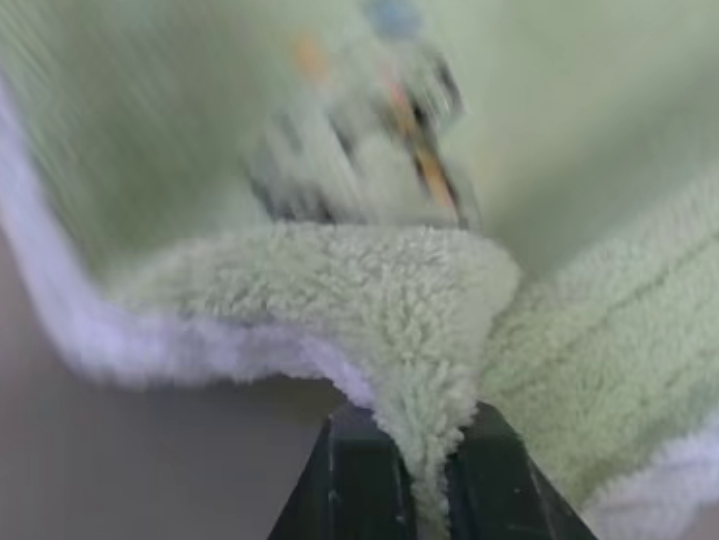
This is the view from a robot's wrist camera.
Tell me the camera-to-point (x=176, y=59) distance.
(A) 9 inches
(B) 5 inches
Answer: B
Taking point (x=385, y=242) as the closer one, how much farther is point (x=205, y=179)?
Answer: 1 inch.
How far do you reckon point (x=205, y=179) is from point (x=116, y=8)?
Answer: 1 inch.
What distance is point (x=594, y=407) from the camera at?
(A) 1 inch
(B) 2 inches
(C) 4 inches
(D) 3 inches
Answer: C
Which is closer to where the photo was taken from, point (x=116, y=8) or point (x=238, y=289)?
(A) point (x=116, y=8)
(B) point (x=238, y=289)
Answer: B
